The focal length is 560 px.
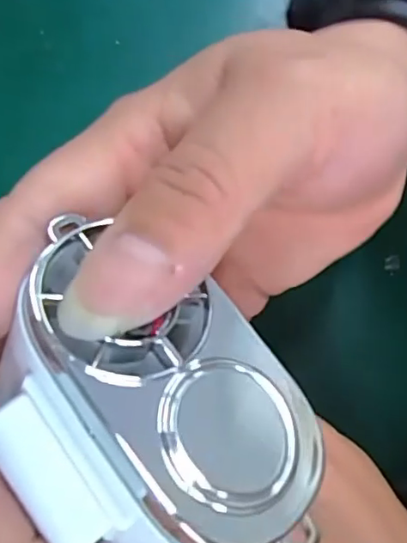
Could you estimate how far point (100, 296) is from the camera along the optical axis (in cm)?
9.9

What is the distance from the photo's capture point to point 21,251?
0.360ft

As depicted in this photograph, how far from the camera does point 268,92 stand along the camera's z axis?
4.17 inches

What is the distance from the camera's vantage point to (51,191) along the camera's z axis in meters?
0.114

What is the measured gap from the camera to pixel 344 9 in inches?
5.95

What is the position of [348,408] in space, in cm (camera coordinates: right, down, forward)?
(6.2, 5.6, 25.2)

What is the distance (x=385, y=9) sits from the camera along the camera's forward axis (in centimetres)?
14.6

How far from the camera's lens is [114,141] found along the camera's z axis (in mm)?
120

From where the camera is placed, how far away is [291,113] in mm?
104

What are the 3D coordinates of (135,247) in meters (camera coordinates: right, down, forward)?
(-0.012, -0.005, 0.101)

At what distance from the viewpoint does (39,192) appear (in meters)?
0.113
